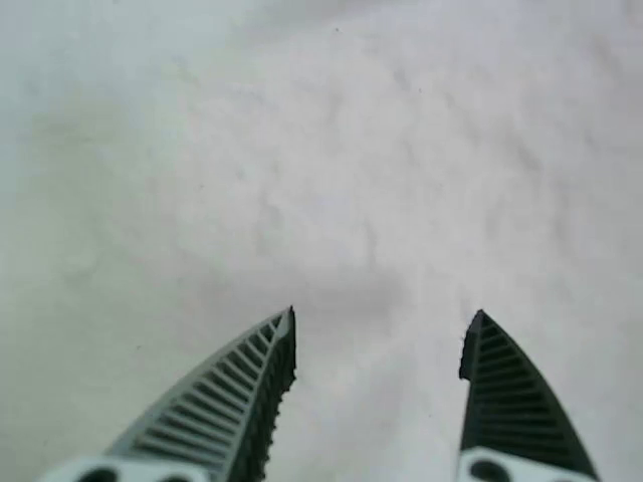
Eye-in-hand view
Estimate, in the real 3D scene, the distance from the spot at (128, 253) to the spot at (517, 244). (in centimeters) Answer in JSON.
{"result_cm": 13.4}

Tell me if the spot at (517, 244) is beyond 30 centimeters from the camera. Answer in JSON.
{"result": false}

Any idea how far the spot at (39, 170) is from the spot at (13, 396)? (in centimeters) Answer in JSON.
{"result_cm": 8.5}

